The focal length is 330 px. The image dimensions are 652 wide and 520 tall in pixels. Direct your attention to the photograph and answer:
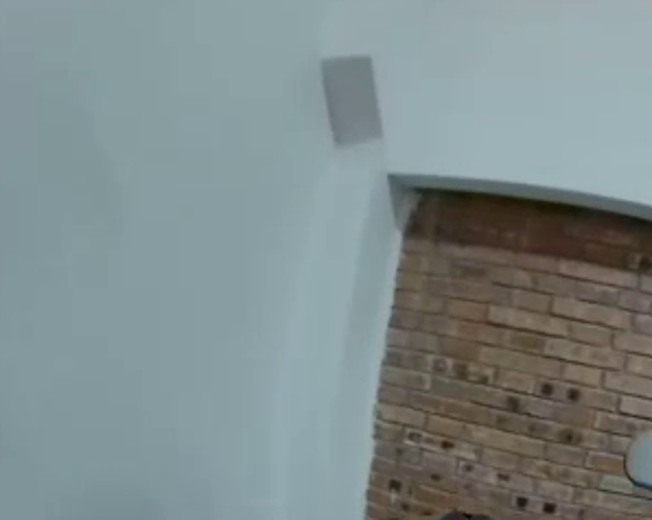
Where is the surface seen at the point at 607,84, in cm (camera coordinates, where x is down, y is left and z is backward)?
(-52.1, -65.0, -64.7)

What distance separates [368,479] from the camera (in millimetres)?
891

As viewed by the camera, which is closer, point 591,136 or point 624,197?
point 624,197

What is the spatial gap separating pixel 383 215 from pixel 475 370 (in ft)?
1.636

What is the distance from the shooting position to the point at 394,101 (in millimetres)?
898

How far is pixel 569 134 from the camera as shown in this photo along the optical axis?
0.673 metres

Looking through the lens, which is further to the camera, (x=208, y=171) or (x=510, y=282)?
(x=510, y=282)

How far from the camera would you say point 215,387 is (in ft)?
2.251

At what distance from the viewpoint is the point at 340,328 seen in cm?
81.5

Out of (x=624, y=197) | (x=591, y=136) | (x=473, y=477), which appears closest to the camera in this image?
(x=624, y=197)

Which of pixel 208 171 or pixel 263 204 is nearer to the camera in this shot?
pixel 208 171

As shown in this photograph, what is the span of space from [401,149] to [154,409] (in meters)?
0.814

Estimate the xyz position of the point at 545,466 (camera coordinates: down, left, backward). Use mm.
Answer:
(540, -554, -618)

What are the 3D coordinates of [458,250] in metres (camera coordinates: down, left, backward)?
(-0.040, -0.365, -0.904)

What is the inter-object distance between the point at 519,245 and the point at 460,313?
25.5 centimetres

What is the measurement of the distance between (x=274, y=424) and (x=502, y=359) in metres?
0.635

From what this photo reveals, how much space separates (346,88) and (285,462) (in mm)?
969

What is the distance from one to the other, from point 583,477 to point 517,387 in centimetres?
32.6

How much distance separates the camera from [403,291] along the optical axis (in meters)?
0.964

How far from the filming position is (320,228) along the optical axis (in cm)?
91.1

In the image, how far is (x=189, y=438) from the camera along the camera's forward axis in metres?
0.623

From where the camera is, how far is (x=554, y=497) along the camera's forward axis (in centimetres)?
57.8

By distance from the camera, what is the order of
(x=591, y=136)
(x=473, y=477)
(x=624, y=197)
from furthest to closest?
(x=473, y=477) > (x=591, y=136) > (x=624, y=197)
